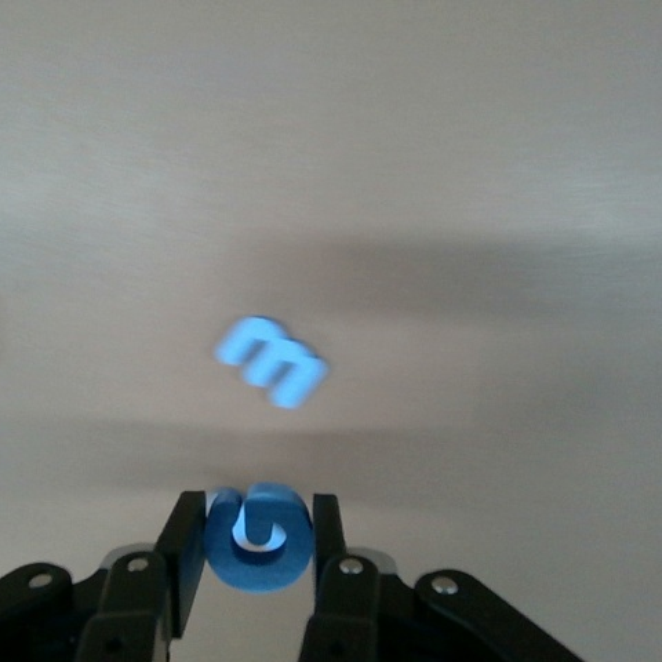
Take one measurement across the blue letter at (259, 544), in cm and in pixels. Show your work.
Actual span ≈ 2.8 cm
Opposite edges: (248, 491), (269, 591)
Span in the image = √((269 − 248)² + (591 − 491)²) = 102 px
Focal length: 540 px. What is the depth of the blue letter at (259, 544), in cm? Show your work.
Depth = focal length × actual span / span in the image = 540 × 2.8 / 102 = 14.8 cm
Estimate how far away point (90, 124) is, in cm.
20.1
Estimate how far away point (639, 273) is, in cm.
20.9
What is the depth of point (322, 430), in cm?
22.1
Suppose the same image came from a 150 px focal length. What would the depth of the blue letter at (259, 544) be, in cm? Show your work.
Depth = focal length × actual span / span in the image = 150 × 2.8 / 102 = 4.1 cm
